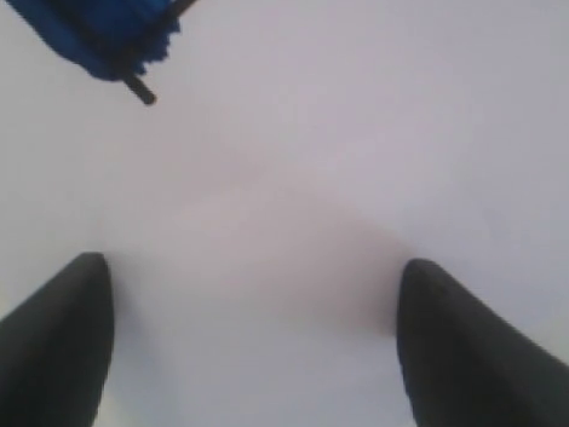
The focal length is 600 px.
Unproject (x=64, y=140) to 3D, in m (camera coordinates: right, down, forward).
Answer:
(-0.048, -0.016, 0.127)

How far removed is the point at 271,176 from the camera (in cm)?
13.1

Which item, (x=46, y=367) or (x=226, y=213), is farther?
(x=226, y=213)

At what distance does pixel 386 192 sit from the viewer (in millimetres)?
134

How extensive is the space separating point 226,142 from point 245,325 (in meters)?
0.043

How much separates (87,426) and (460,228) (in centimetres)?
8.7

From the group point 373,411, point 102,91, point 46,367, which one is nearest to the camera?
point 46,367

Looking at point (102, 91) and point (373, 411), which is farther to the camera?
point (373, 411)

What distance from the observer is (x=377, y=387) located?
14.5 cm

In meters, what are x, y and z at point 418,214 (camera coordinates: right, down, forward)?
(0.030, 0.000, 0.135)

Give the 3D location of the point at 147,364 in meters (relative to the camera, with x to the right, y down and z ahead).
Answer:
(-0.032, 0.035, 0.140)

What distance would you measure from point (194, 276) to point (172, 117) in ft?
0.119

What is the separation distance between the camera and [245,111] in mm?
128

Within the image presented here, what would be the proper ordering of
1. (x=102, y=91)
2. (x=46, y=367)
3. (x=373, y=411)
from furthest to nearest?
1. (x=373, y=411)
2. (x=102, y=91)
3. (x=46, y=367)

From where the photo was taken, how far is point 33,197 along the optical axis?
5.09 inches

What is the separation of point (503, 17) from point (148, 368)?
0.110m

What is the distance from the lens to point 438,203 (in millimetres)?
135

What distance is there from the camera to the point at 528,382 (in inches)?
3.13

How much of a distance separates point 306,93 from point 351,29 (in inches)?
0.64

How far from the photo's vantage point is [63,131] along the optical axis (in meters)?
0.126

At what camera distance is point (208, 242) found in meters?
0.134

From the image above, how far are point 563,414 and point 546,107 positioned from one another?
0.078 metres
